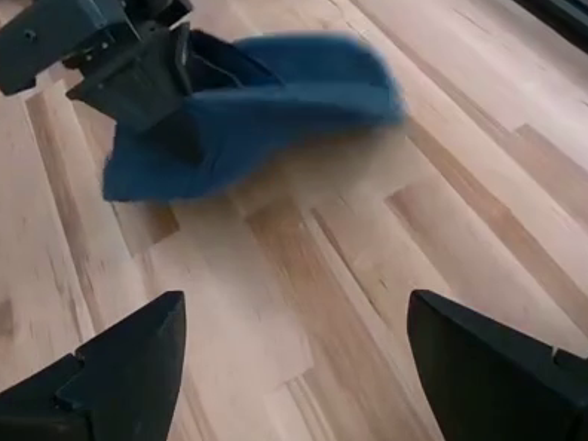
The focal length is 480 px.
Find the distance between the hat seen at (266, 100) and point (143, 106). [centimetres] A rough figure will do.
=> ~7cm
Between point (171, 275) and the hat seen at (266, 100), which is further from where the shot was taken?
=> point (171, 275)
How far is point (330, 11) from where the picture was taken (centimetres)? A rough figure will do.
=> ~44cm
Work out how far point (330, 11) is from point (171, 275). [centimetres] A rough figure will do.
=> ~28cm
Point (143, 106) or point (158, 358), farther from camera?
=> point (143, 106)
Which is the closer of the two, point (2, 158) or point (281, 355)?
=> point (281, 355)
